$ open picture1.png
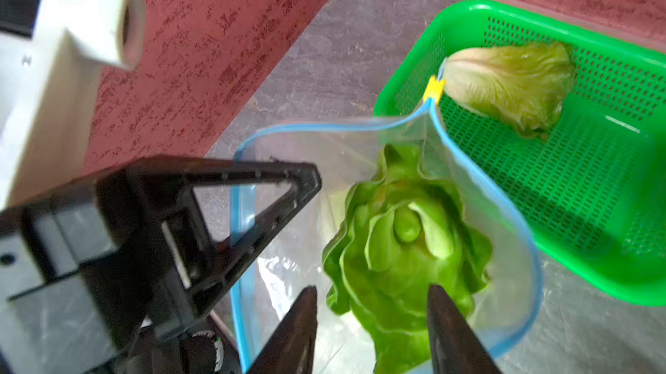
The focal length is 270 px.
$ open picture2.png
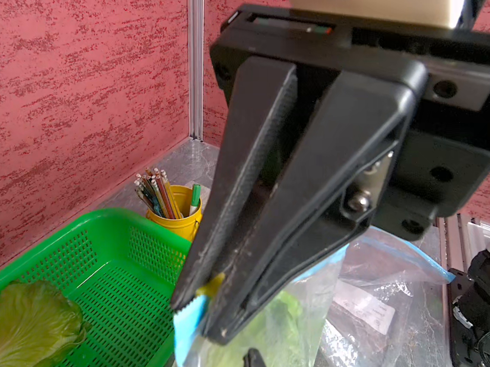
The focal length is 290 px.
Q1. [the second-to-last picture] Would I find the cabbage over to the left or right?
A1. right

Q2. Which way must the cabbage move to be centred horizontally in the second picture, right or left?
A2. right

